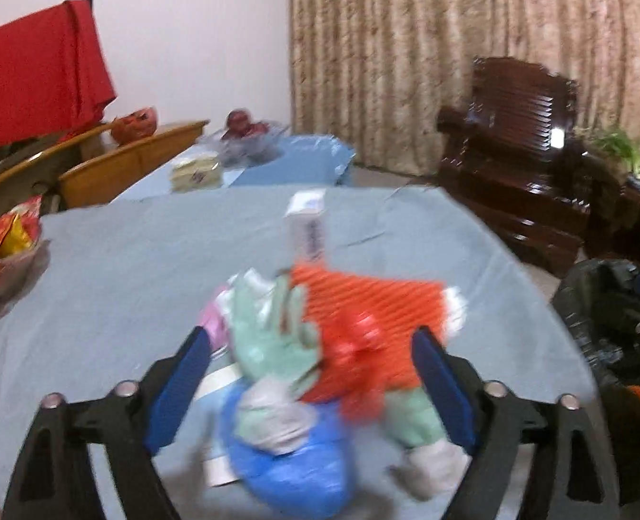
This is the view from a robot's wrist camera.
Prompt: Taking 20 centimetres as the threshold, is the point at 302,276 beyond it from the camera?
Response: yes

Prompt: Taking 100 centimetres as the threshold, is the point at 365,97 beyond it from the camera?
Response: yes

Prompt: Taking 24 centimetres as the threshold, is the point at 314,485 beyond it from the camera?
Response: no

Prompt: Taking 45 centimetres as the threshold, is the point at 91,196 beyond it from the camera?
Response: yes

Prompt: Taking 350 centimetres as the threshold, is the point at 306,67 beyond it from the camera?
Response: no

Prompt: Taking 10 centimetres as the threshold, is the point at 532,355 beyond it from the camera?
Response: yes

